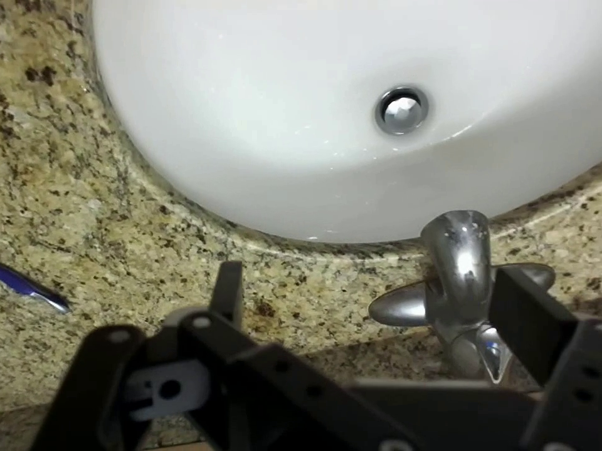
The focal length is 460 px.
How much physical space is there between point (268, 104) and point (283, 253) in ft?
0.436

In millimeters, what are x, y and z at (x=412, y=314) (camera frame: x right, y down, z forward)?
(105, 84, 437)

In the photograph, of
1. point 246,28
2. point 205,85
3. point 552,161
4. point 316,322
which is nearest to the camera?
point 246,28

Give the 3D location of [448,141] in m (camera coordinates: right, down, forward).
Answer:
(0.115, -0.066, 0.366)

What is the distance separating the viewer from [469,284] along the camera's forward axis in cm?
31.8

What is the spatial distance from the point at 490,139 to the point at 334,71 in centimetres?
13.5

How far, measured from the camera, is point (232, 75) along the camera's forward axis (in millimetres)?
325

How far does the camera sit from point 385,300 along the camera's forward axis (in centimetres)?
44.0

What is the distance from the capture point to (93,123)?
329 millimetres

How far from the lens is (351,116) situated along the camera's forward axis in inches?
13.81

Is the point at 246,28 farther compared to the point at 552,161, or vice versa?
the point at 552,161

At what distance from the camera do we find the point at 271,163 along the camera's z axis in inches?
15.09

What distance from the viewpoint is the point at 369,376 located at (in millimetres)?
462

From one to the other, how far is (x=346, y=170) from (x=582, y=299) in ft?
0.855

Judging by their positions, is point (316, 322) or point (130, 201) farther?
point (316, 322)

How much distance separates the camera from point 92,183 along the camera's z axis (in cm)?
36.2

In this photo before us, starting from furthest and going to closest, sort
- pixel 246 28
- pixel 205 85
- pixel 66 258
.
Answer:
pixel 66 258 > pixel 205 85 > pixel 246 28

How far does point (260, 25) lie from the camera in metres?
0.300

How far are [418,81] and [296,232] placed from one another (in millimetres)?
163

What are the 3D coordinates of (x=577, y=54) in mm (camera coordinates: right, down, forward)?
(185, -115, 315)

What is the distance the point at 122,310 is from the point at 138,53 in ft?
0.862

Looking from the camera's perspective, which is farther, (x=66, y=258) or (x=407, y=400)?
(x=66, y=258)

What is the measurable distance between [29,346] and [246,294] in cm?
26.1
